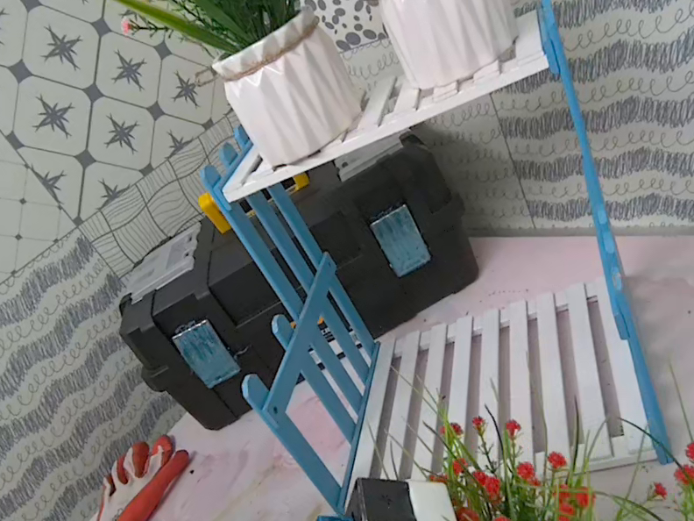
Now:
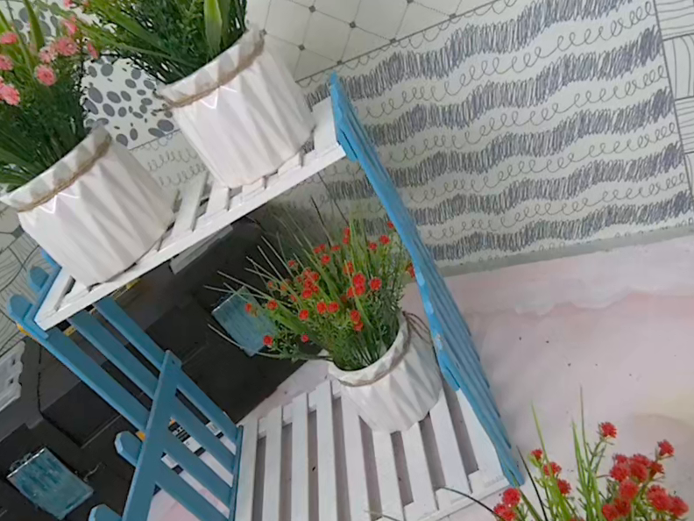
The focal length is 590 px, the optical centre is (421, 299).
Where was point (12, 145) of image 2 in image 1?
[232, 11]
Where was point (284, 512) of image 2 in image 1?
[410, 432]
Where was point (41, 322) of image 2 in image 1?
[227, 193]
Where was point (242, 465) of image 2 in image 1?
[374, 378]
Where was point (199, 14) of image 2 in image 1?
out of view
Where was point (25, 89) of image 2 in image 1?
out of view
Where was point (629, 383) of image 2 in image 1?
out of view
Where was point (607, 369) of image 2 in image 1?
out of view
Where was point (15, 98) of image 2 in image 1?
out of view
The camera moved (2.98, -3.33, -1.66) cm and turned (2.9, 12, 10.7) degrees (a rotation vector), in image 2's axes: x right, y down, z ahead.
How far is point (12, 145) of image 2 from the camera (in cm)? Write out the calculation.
Match in image 1: (232, 11)
Lens distortion: small, but non-square pixels can throw off triangulation
Depth ~ 38.0 cm
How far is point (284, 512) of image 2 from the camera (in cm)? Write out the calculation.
Match in image 1: (410, 432)
Lens distortion: small, but non-square pixels can throw off triangulation
Depth ~ 56.7 cm
